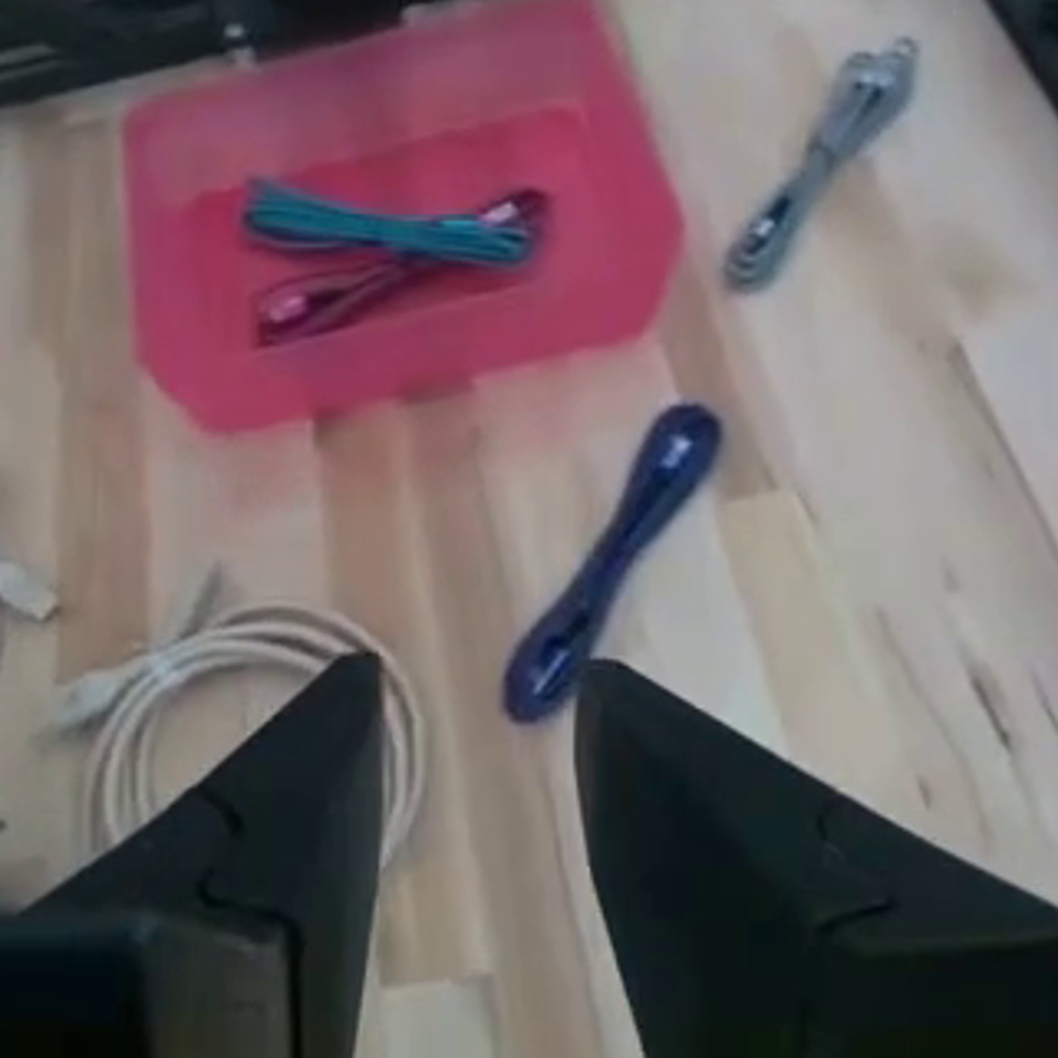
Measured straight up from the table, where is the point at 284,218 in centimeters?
1.9
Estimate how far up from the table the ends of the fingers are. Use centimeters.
34.0
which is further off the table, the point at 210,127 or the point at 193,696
point at 210,127
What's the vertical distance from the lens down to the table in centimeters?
44.6
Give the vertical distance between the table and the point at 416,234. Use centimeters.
2.3
